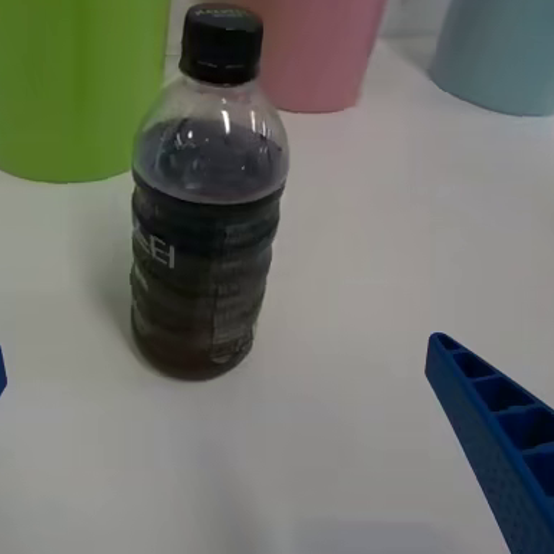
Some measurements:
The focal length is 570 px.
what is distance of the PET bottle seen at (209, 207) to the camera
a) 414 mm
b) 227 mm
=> b
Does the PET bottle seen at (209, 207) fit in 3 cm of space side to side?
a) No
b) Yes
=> a
